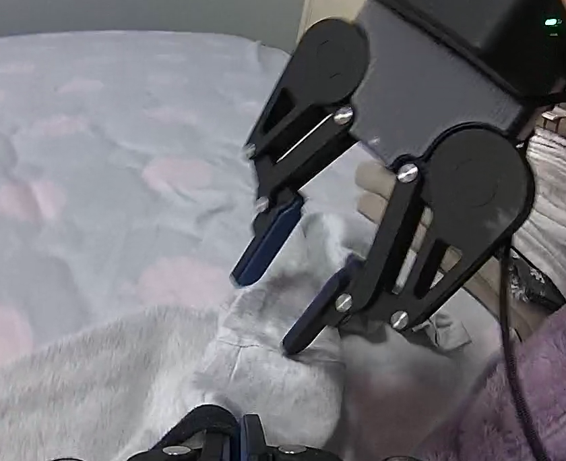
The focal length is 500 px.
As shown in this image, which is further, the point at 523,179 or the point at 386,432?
the point at 386,432

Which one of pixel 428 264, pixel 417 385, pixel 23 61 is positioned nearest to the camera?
pixel 428 264

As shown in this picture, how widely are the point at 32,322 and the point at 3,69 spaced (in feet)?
2.117

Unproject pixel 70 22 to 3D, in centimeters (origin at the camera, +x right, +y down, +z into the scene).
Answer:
(-75.1, -79.2, 163.2)

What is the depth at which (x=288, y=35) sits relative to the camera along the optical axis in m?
2.370

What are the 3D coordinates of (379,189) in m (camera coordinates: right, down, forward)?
(0.098, -0.043, 0.509)

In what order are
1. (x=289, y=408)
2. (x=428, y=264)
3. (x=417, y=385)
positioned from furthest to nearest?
(x=417, y=385) → (x=289, y=408) → (x=428, y=264)

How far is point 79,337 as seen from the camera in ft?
0.842

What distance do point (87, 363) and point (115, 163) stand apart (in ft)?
0.924

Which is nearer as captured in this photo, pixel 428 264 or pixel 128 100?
pixel 428 264

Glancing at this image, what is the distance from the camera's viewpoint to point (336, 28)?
0.693 feet

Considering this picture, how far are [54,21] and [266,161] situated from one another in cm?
174.0

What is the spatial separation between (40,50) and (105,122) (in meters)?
0.464

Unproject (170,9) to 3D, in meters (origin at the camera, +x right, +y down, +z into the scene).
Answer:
(-0.434, -0.914, 1.889)

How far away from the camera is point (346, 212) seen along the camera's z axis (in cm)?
50.1

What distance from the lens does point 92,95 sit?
651 mm

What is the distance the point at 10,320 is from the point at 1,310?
0.012m

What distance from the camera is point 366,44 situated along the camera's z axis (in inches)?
7.93

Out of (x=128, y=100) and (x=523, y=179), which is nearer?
(x=523, y=179)

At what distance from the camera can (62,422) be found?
0.211 meters

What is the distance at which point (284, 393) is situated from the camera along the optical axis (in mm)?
218

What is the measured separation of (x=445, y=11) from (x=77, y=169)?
1.320ft

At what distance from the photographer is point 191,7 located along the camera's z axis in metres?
1.947
